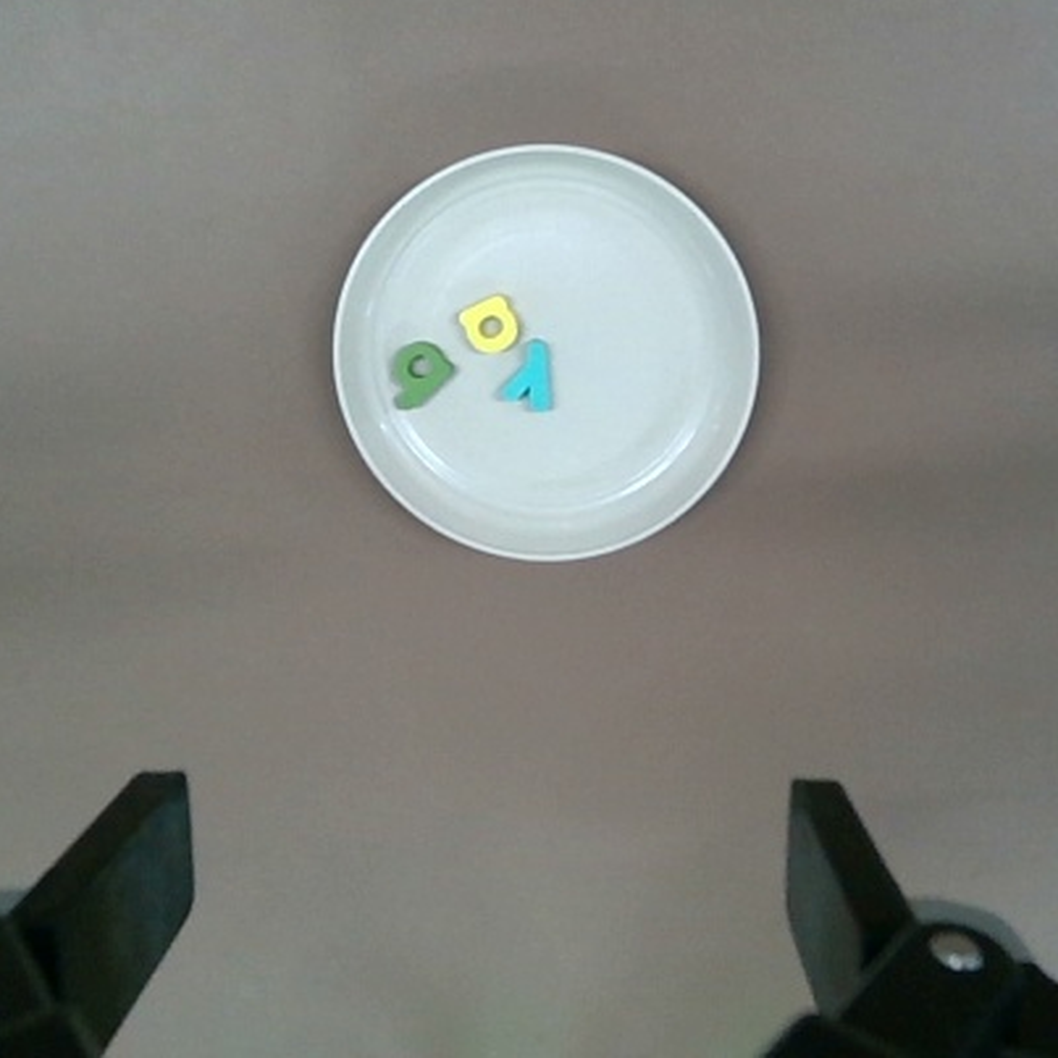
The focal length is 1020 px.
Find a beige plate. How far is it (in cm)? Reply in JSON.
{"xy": [613, 271], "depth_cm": 48.1}
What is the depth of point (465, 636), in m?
0.54
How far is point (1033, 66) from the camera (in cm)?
45.7
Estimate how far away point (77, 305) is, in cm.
49.5
